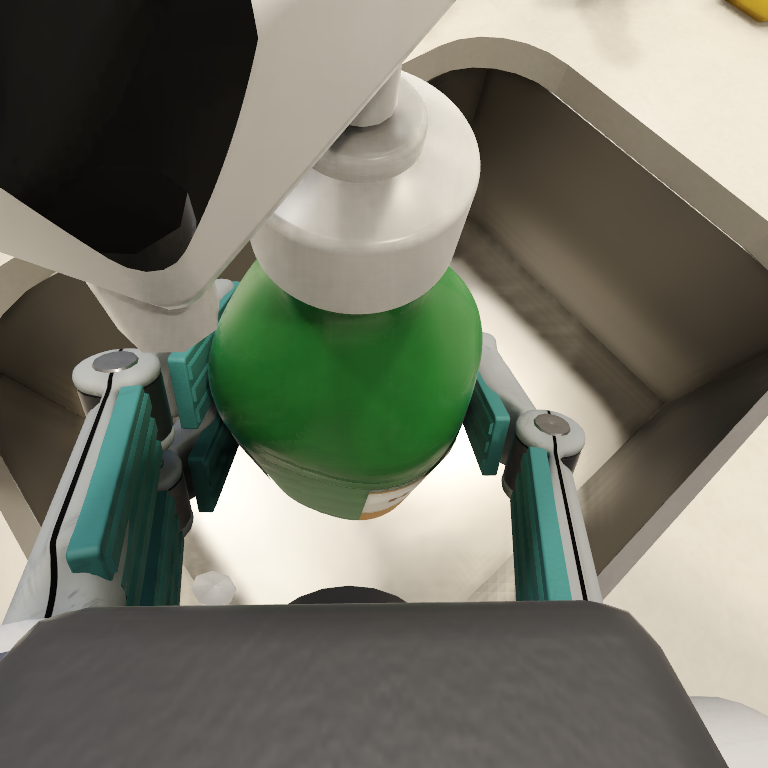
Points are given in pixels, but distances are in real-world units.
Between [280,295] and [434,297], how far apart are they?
0.028 m

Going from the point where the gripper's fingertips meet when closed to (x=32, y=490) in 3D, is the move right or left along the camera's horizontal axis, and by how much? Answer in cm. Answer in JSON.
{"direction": "left", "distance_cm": 18.8}

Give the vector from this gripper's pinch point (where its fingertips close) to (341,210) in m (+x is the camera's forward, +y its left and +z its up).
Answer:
(-0.082, -0.005, 0.017)

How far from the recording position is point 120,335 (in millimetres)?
378

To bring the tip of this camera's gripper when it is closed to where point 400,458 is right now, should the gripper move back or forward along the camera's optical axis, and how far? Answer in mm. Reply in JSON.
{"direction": "back", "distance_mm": 40}

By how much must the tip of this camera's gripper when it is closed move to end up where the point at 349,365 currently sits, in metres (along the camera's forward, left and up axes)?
(-0.054, -0.004, 0.001)

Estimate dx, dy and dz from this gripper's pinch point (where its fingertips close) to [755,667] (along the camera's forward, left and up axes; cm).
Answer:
(8.6, -18.7, -13.7)

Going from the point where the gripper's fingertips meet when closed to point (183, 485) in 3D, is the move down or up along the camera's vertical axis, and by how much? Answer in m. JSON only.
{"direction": "down", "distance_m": 0.025}

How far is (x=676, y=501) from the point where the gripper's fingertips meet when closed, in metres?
0.228

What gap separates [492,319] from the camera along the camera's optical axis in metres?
0.522

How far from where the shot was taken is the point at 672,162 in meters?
0.350

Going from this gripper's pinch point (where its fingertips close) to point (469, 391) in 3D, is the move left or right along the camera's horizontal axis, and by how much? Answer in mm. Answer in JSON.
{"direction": "right", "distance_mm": 29}

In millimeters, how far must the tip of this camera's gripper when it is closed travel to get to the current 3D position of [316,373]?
52

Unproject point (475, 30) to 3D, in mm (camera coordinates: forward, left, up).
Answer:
(376, -75, 290)

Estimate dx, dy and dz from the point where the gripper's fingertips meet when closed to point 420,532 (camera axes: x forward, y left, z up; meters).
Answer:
(0.299, -0.044, -0.142)

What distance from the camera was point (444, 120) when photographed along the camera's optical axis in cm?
5.7

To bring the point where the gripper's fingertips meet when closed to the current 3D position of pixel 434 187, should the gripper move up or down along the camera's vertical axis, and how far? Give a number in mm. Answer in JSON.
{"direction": "up", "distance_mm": 21}

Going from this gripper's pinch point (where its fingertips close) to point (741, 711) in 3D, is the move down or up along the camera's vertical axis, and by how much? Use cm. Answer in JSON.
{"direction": "down", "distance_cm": 3.0}

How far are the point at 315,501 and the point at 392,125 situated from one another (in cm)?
11.8

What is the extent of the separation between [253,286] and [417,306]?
3.3cm
